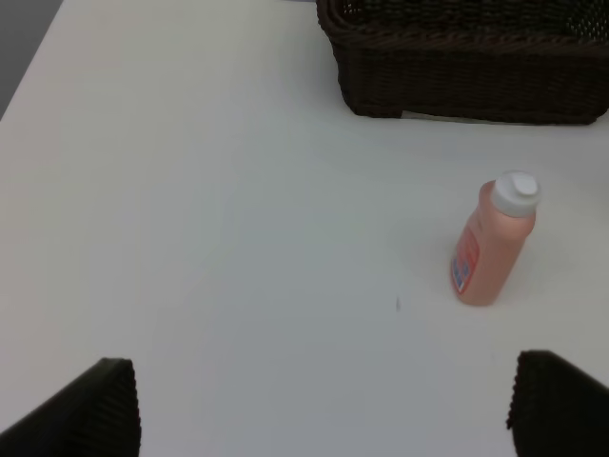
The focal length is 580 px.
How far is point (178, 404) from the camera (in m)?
0.37
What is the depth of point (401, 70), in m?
0.48
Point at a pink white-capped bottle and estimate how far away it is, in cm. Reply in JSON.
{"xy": [492, 240], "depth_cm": 35.1}
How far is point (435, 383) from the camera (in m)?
0.38
